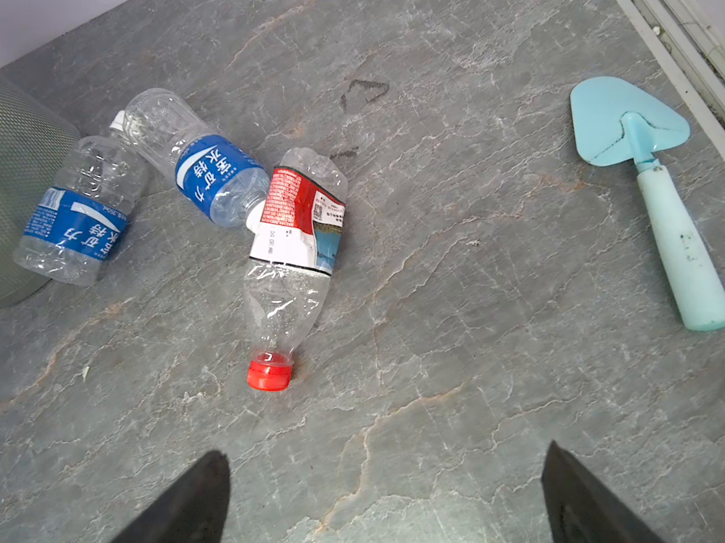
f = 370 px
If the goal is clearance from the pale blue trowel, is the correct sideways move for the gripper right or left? Left.
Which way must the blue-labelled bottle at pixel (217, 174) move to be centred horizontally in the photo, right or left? Right.
